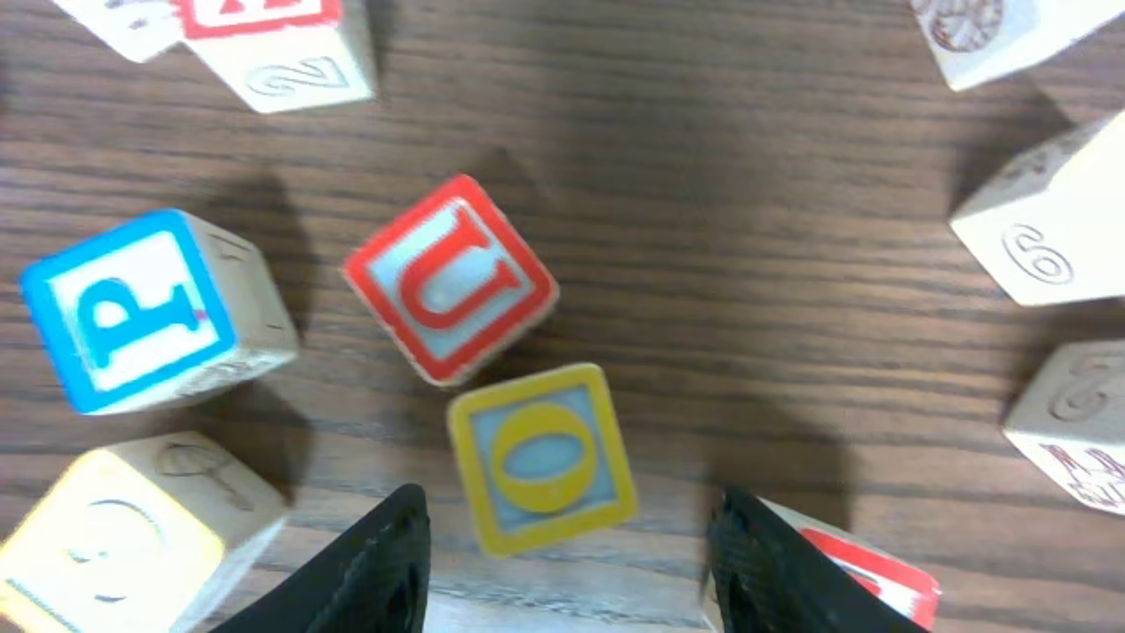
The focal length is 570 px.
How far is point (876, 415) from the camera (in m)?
0.140
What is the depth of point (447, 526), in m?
0.130
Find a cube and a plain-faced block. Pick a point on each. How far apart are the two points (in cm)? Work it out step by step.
Cube: pixel (533, 424), depth ≈ 10.4 cm
Plain-faced block: pixel (1064, 428), depth ≈ 12.6 cm
Offset in the image plane ≈ 11.7 cm
Depth offset = 12.6 - 10.4 = 2.2 cm
Distance = √(offset in the image plane² + depth offset²) = √(11.7² + 2.2²) = 11.9 cm
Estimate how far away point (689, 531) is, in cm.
13.4
